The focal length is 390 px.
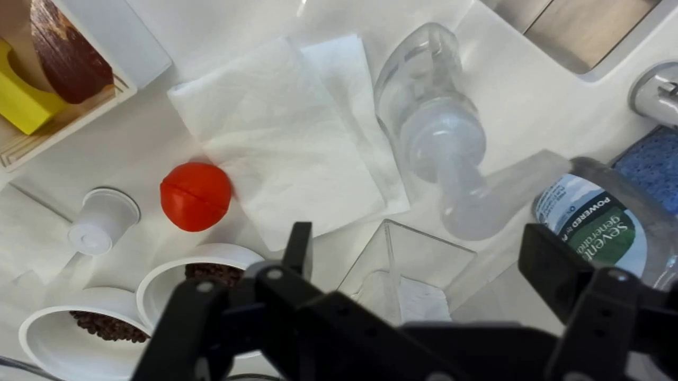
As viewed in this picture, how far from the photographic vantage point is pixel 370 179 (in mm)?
340

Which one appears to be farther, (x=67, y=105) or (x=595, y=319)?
(x=67, y=105)

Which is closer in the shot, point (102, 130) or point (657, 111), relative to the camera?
point (657, 111)

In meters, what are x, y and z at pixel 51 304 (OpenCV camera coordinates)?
(-0.343, 0.132, 0.459)

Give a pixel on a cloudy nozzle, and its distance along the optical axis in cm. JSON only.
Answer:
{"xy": [472, 207], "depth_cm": 17.3}

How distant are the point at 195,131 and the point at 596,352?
0.30m

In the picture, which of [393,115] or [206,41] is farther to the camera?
[206,41]

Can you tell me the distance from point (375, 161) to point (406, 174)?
38mm

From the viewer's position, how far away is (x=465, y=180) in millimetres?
184

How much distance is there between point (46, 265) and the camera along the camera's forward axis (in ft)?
1.32

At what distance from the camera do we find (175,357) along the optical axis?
83 mm

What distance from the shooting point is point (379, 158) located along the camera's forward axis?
0.34 meters

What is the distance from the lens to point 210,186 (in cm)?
32.5

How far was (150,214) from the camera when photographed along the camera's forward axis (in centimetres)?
38.4

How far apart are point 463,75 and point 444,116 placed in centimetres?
11.3

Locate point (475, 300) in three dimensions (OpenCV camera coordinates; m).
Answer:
(0.155, 0.125, 0.451)

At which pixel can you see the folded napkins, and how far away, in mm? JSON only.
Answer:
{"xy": [286, 137], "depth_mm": 320}

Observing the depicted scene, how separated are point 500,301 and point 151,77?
411 millimetres

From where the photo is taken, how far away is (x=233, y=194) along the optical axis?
35.9 cm
